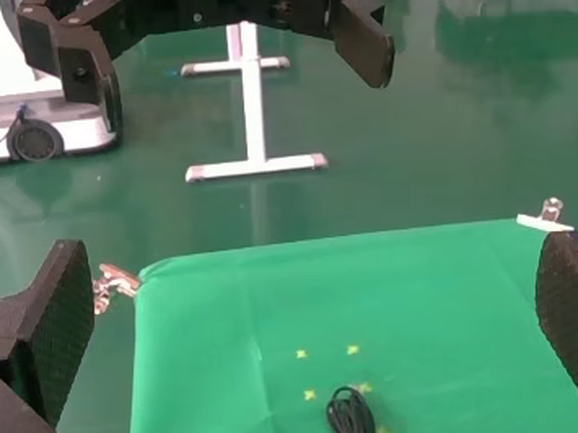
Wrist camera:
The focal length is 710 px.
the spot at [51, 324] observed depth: 0.121 meters
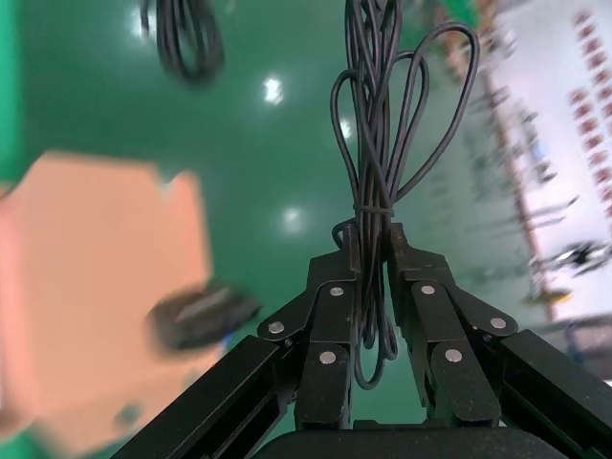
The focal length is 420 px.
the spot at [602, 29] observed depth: 4.036 meters
